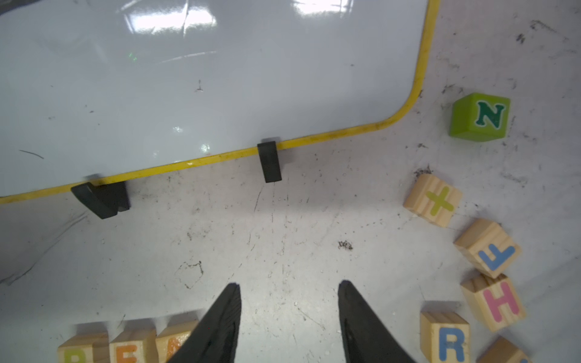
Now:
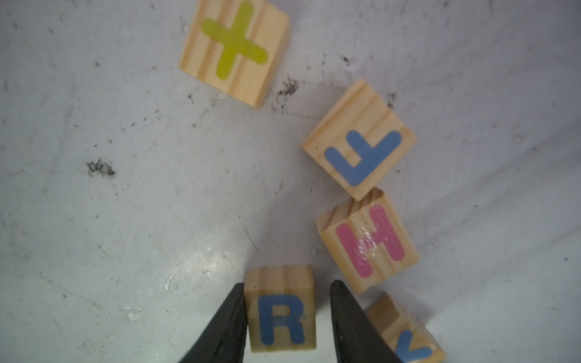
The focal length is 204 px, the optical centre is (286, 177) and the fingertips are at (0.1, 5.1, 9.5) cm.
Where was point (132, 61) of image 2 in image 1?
[373, 195]
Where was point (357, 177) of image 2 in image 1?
[494, 266]
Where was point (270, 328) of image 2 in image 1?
[444, 349]
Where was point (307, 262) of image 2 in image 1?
[453, 310]
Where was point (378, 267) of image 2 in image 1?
[505, 316]
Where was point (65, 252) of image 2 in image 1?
[313, 290]
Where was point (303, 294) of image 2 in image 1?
[464, 329]
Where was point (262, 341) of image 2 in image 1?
[439, 358]
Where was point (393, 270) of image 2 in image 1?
[513, 319]
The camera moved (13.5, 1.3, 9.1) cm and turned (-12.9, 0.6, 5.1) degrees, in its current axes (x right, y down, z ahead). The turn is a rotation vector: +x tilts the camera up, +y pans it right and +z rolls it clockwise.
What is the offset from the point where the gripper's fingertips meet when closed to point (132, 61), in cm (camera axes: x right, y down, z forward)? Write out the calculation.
In image 1: (373, 195)
Lens distortion: small
Corrected for the turn = (373, 195) rotated by (12.9, -0.6, -5.1) degrees = (371, 141)
Parallax in x = 371 − 132 = 239 px
Pixels from centre = 371 − 286 = 85 px
Depth = (focal length × move right − pixels from centre × move ahead) / parallax = (204 × 13.5 − 85 × 9.1) / 239 = (2754 − 773.5) / 239 = 1980.5 / 239 = 8.3 cm
Right of the camera ≈ -6.3 cm
Down from the camera ≈ -4.4 cm
From the fingertips = (right, down, depth) − fingertips = (-6.3, -4.4, 8.3) − (0.1, 5.1, 9.5) = (-6.4, -9.5, -1.2) cm
Would the fingertips close on that exact spot? no
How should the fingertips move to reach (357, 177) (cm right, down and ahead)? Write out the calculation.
In image 1: (494, 266)
Lens distortion: small
Corrected for the turn = (494, 266) rotated by (12.9, -0.6, -5.1) degrees = (482, 198)
Parallax in x = 482 − 357 = 125 px
Pixels from centre = 482 − 286 = 196 px
Depth = (focal length × move right − pixels from centre × move ahead) / parallax = (204 × 13.5 − 196 × 9.1) / 125 = (2754 − 1783.6) / 125 = 970.4 / 125 = 7.8 cm
Right of the camera = (x − centre x) × depth / focal length = (357 − 286) × 7.8 / 204 = 2.7 cm
Down from the camera = (y − centre y) × depth / focal length = (177 − 177) × 7.8 / 204 = 0.0 cm
From the fingertips = (right, down, depth) − fingertips = (2.7, 0.0, 7.8) − (0.1, 5.1, 9.5) = (2.6, -5.1, -1.7) cm
Would the fingertips close on that exact spot? no
